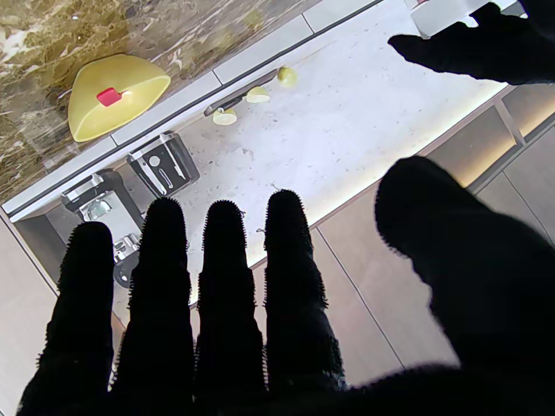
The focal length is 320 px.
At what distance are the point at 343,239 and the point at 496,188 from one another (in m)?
0.380

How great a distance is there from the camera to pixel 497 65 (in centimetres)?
31.6

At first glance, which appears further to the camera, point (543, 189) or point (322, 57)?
point (543, 189)

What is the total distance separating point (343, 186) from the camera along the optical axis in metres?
0.689

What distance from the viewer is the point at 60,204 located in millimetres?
553

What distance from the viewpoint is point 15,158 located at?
312 millimetres

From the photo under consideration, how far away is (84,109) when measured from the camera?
23.3 centimetres

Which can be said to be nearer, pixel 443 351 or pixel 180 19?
pixel 180 19

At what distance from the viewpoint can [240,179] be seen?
2.094 feet

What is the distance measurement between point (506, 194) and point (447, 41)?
1.941 ft

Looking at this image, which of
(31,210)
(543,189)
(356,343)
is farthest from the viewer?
(543,189)

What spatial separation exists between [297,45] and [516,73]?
18.40 inches

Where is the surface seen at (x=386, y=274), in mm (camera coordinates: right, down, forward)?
(225, 139, 704)

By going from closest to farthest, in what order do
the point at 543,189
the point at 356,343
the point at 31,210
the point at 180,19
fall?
the point at 180,19 → the point at 31,210 → the point at 356,343 → the point at 543,189

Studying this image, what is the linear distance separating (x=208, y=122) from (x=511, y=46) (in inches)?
18.57

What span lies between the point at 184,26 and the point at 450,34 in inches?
10.09

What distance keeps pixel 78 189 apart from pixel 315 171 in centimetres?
47.3

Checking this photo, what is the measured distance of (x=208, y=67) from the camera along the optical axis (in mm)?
483

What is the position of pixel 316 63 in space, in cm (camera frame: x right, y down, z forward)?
(8.0, -30.9, 69.2)

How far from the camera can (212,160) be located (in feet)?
2.051

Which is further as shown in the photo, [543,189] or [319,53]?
[543,189]

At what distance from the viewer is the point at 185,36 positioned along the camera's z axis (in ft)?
1.041

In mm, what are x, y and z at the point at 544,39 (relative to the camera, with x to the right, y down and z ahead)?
(218, -139, 289)
